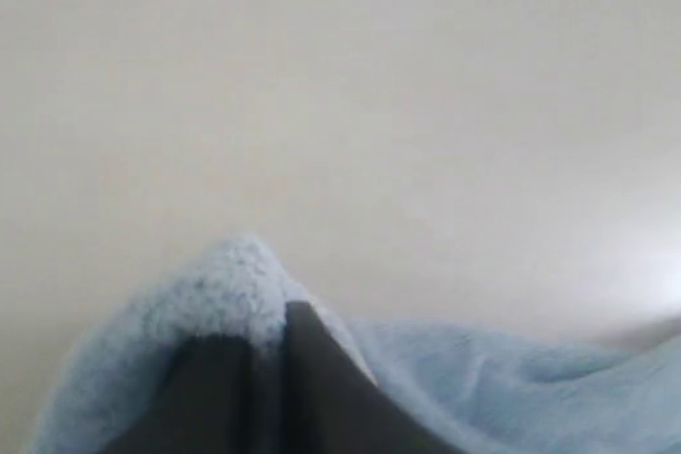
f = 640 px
how much to nudge the hand left or right for the towel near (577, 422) Something like 5 inches to the right.
Forward distance along the approach axis, fingertips to the towel? About 4 inches.
